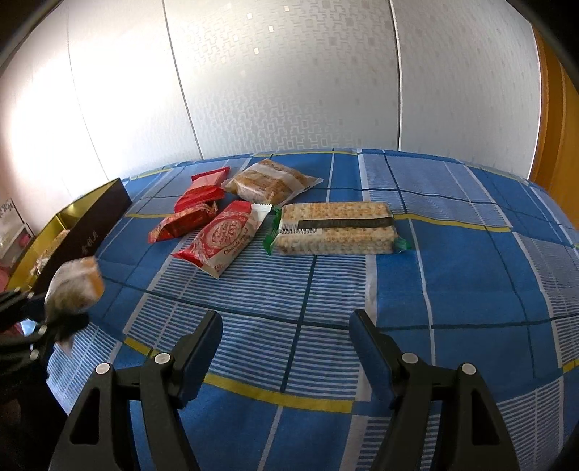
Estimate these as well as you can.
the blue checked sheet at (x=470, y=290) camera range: 11.3 centimeters
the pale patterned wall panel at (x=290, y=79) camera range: 28.4 centimeters
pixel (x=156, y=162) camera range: 44.3 centimeters
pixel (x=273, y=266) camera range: 16.2 centimeters
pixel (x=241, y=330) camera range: 12.7 centimeters
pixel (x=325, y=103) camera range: 30.3 centimeters
